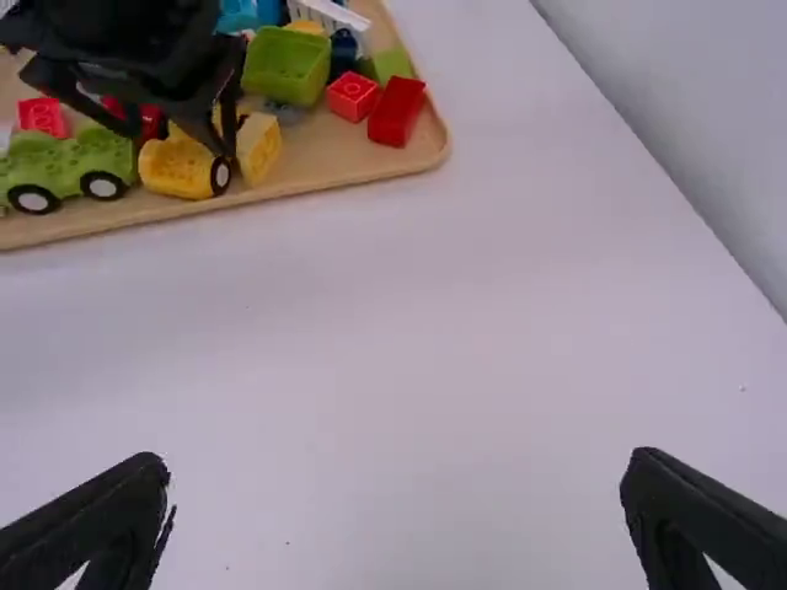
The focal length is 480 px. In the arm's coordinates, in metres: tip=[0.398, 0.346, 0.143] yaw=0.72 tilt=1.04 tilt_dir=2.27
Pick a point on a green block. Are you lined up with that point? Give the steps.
Green block: at (288, 62)
Going straight down, the gripper lands at: (388, 564)
Offset right in the image ~ -0.086 m
Offset up in the image ~ 0.368 m
Image right, in the arm's axes = (cos(yaw), sin(yaw)) = (cos(0.72), sin(0.72)) = (0.752, 0.659)
Image up, in the arm's axes = (-sin(yaw), cos(yaw)) = (-0.659, 0.752)
Move = offset right * image right + offset up * image up = -0.086 * (0.752, 0.659) + 0.368 * (-0.659, 0.752) = (-0.307, 0.220) m
New position = tip + move = (0.398, 0.346) + (-0.307, 0.220) = (0.091, 0.566) m
Length of the move = sqrt((-0.307)**2 + 0.220**2) = 0.378 m
Lined up (within 0.02 m)? 0.378 >= 0.02, so no
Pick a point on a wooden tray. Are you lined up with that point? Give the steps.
Wooden tray: at (328, 153)
Going straight down, the gripper lands at: (388, 564)
Offset right in the image ~ -0.050 m
Offset up in the image ~ 0.296 m
Image right, in the arm's axes = (cos(yaw), sin(yaw)) = (cos(0.72), sin(0.72)) = (0.752, 0.659)
Image up, in the arm's axes = (-sin(yaw), cos(yaw)) = (-0.659, 0.752)
Move = offset right * image right + offset up * image up = -0.050 * (0.752, 0.659) + 0.296 * (-0.659, 0.752) = (-0.233, 0.190) m
New position = tip + move = (0.398, 0.346) + (-0.233, 0.190) = (0.165, 0.536) m
Length of the move = sqrt((-0.233)**2 + 0.190**2) = 0.301 m
Lined up (within 0.02 m)? 0.301 >= 0.02, so no
